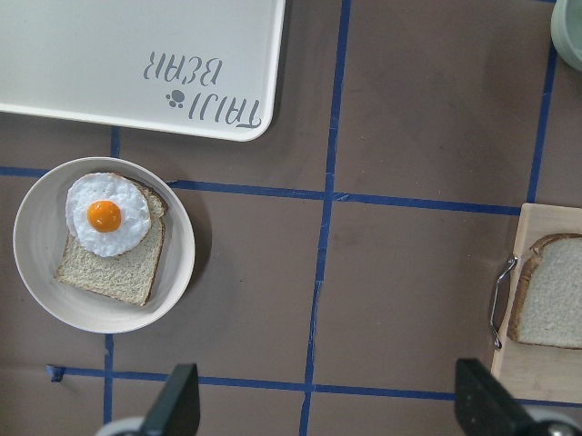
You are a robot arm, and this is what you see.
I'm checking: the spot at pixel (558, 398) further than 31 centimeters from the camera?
yes

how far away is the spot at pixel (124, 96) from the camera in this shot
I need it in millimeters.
~466 millimeters

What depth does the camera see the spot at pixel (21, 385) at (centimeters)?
~51.5 centimeters

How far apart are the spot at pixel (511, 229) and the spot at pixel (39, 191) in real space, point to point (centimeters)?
~53.5 centimeters

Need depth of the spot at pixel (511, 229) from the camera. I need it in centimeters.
~49.7 centimeters

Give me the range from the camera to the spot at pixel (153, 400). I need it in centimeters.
~52.0 centimeters

